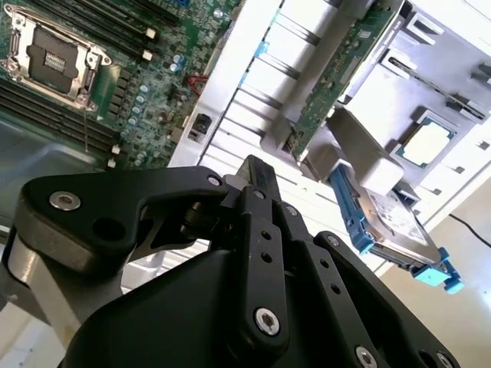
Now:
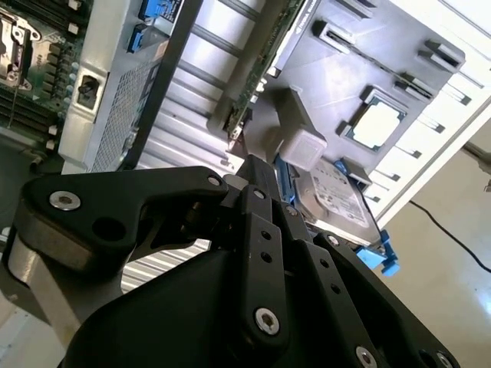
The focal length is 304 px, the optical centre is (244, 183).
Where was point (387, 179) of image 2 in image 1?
[429, 193]
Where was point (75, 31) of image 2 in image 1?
[149, 58]
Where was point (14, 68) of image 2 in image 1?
[84, 91]
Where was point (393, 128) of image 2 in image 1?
[442, 146]
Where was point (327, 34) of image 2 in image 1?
[389, 60]
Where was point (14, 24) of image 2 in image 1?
[88, 50]
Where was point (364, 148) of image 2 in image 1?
[412, 165]
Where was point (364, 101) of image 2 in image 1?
[416, 121]
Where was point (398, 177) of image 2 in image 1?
[439, 191]
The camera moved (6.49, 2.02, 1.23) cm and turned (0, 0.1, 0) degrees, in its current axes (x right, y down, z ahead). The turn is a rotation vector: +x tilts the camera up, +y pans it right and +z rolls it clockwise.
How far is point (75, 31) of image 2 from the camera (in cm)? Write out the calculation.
Match in image 1: (149, 58)
Lens distortion: small
With the camera's turn undone = (149, 58) rotated by (0, -0.1, 0) degrees = (148, 58)
Shift in x = 148 - 75 = 73 px
Pixels from centre = 148 - 244 = -96 px
Depth = (focal length * move right - pixels from centre * move ahead) / shift = (304 * 6.49 - (-96) * 1.23) / 73 = (1972.96 - (-118.08)) / 73 = 2091.04 / 73 = 28.6 cm
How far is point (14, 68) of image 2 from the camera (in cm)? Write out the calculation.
Match in image 1: (84, 91)
Lens distortion: small
With the camera's turn undone = (84, 91) rotated by (0, -0.1, 0) degrees = (83, 91)
Shift in x = 83 - 14 = 69 px
Pixels from centre = 83 - 244 = -161 px
Depth = (focal length * move right - pixels from centre * move ahead) / shift = (304 * 6.49 - (-161) * 1.23) / 69 = (1972.96 - (-198.03)) / 69 = 2170.99 / 69 = 31.5 cm
